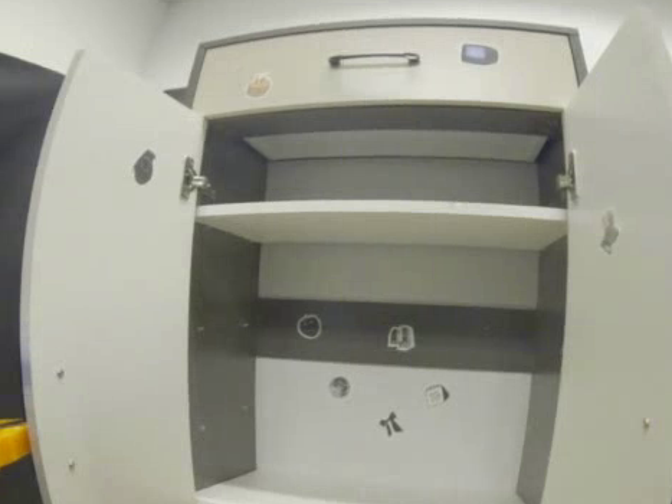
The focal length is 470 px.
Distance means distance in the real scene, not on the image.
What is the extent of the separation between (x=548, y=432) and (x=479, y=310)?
0.307m

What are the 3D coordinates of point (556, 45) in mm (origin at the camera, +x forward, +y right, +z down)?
(543, 294, -353)

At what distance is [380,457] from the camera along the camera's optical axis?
801 mm

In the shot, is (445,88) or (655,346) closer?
(655,346)

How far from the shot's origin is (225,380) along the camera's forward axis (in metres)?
0.723

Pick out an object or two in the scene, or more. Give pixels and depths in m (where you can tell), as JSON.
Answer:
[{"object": "handle", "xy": [374, 61], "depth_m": 0.590}, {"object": "grey shoe cabinet", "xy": [380, 229]}]

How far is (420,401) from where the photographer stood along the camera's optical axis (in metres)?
0.807

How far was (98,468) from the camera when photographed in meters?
0.375

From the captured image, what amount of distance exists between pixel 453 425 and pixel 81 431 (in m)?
0.657

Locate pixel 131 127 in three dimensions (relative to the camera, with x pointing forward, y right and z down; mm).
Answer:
(464, -224, -167)

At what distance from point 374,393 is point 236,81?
0.660 metres

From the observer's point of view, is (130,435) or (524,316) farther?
(524,316)

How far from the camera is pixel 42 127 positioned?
1056 mm

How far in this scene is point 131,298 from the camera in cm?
47.1

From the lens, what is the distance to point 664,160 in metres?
0.259

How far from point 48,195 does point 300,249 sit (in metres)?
0.576

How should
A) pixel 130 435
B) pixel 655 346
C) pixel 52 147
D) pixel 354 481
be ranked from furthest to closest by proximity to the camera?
pixel 354 481 > pixel 130 435 > pixel 52 147 > pixel 655 346

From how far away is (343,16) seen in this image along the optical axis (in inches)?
58.62
